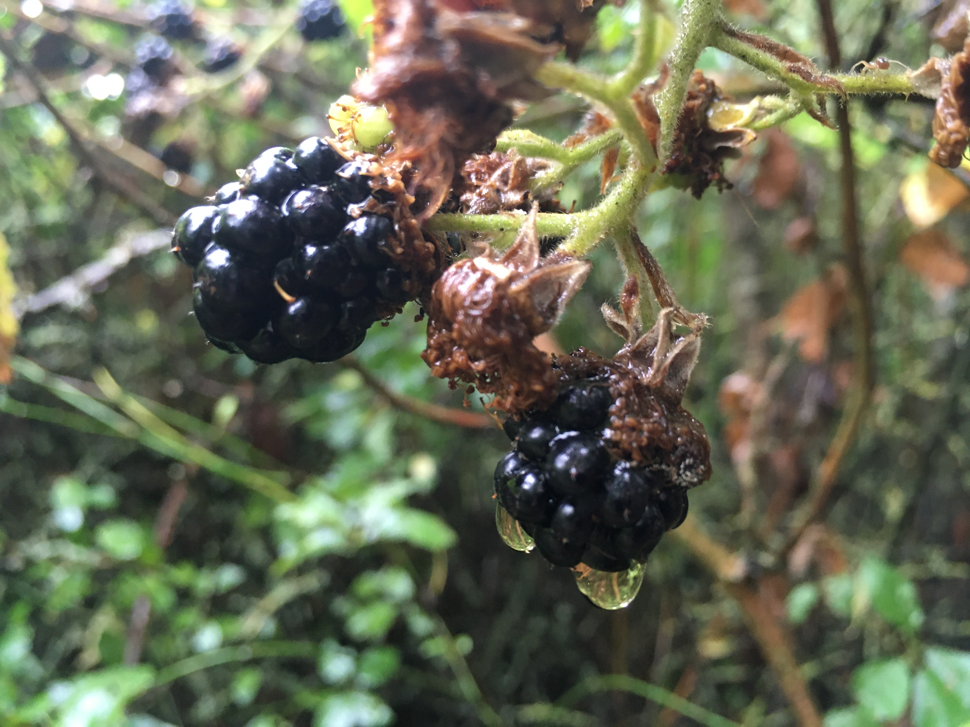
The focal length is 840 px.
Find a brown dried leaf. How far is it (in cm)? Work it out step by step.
Pixel: (814, 313)
Opposite edges: (798, 353), (837, 265)
Size in the image = √((837 − 798)² + (353 − 265)²) = 96 px
Actual size ≈ 1.9 cm
Depth = focal length × actual size / size in the image = 840 × 1.9 / 96 = 16.6 cm
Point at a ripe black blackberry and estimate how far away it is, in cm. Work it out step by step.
Pixel: (304, 255)
Opposite edges: (195, 284), (416, 224)
Size in the image = √((416 − 195)² + (284 − 224)²) = 229 px
Actual size ≈ 2.1 cm
Depth = focal length × actual size / size in the image = 840 × 2.1 / 229 = 7.7 cm
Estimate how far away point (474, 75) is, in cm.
6.7
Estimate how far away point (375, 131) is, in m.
0.079
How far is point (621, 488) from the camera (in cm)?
7.5
